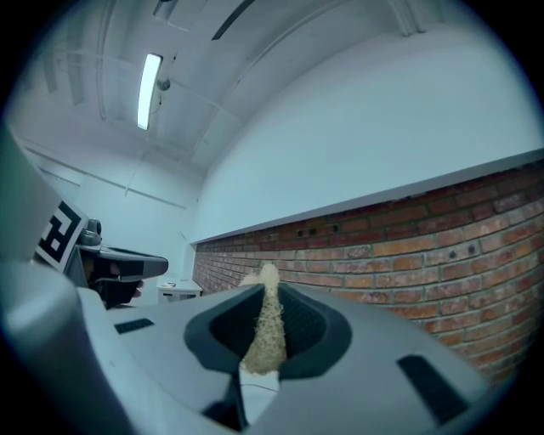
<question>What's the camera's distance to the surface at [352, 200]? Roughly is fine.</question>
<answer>I'd estimate 40 centimetres.</answer>
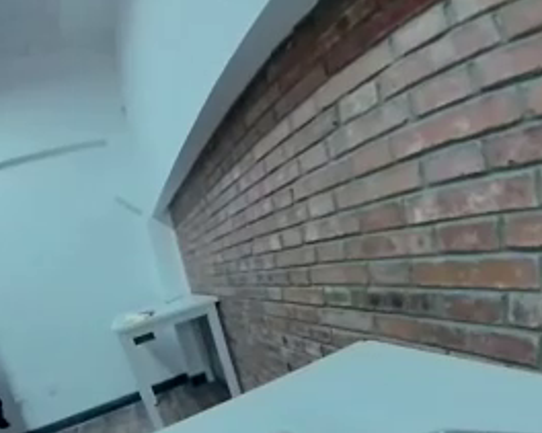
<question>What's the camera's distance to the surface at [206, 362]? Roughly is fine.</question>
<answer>I'd estimate 219 centimetres.</answer>
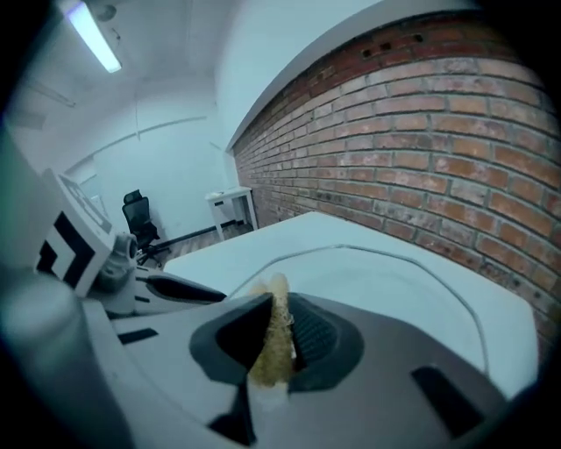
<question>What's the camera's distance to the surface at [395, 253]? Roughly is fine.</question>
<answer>I'd estimate 25 centimetres.</answer>
